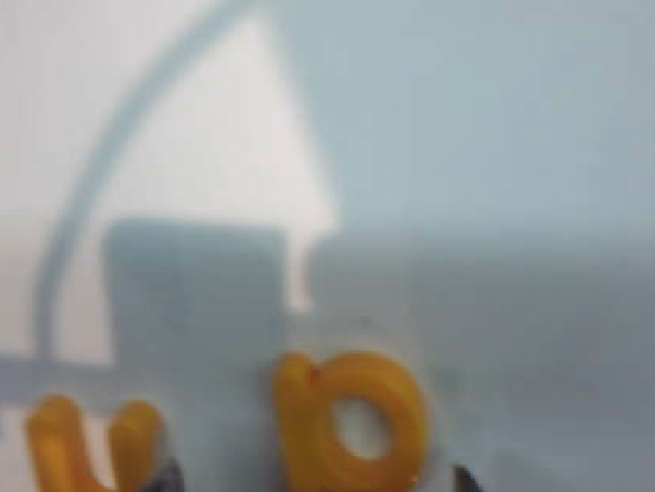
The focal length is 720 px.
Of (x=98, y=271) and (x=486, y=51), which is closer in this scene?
(x=486, y=51)

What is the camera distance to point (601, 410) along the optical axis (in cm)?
10.5

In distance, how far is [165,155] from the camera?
10.5 centimetres

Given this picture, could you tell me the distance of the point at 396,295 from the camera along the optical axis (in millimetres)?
105

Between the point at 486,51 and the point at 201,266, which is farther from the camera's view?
the point at 201,266

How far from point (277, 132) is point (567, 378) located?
0.180 ft

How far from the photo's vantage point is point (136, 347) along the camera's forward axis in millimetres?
120

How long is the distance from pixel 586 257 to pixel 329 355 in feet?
0.14

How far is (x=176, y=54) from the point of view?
98 millimetres

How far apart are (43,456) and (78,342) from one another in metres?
0.02

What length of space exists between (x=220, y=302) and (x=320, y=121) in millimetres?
34

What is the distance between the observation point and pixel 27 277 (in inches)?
4.68

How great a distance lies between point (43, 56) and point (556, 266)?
0.08 m

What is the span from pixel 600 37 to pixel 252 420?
78 mm

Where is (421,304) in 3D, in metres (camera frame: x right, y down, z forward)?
(0.014, 0.009, 0.105)

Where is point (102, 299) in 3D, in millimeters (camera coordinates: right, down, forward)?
(-35, 8, 117)

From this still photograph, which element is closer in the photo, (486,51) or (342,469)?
(486,51)

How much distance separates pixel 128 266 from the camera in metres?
0.11

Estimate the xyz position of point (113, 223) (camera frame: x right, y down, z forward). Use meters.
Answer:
(-0.032, -0.003, 0.111)

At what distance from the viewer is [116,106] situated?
104 mm

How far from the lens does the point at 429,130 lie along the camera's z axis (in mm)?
95
